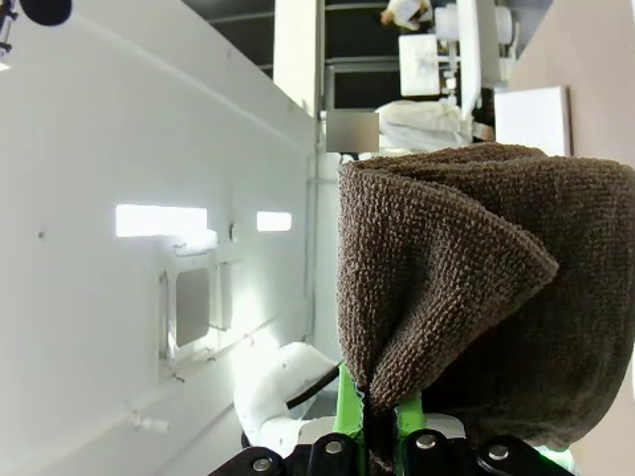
What's the camera depth reading for the folded brown terry cloth located at (x=489, y=287)? (Unit: metres) No need to be exact. Answer in a sentence. -> The range from the camera to the folded brown terry cloth located at (x=489, y=287) is 0.1 metres.
i need the depth for the spot at pixel (x=84, y=460)
(Unit: metres) No need to be exact. Answer in a sentence. -> In camera coordinates, the spot at pixel (x=84, y=460) has a depth of 2.1 metres.
how far away is the folded brown terry cloth located at (x=489, y=287) from the spot at pixel (x=183, y=440)
(Unit: metres) No need to be exact. Answer in a sentence. -> A string stretched from the spot at pixel (x=183, y=440) to the folded brown terry cloth located at (x=489, y=287) would measure 3.4 metres.
Please give distance of the spot at pixel (x=102, y=424) from the spot at pixel (x=41, y=214). (Unit: metres) No need to be exact. Answer in a sentence. -> The actual distance between the spot at pixel (x=102, y=424) and the spot at pixel (x=41, y=214) is close to 1.2 metres.
What's the additional depth of the spot at pixel (x=102, y=424) compared with the spot at pixel (x=542, y=328)? (Unit: metres) No need to be exact. Answer in a sentence. -> The distance from the camera to the spot at pixel (x=102, y=424) exceeds that to the spot at pixel (x=542, y=328) by 2.2 metres.
Say which is more distant from the camera: the spot at pixel (x=41, y=214) or the spot at pixel (x=106, y=431). Answer in a sentence. -> Comparing how far the spot at pixel (x=41, y=214) and the spot at pixel (x=106, y=431) are from the camera, the farther is the spot at pixel (x=106, y=431).
Kindly provide the distance between the spot at pixel (x=106, y=431) and the spot at pixel (x=542, y=328). (Unit: metres) No need to be exact. Answer in a sentence. -> From the spot at pixel (x=106, y=431) to the spot at pixel (x=542, y=328) it is 2.7 metres.
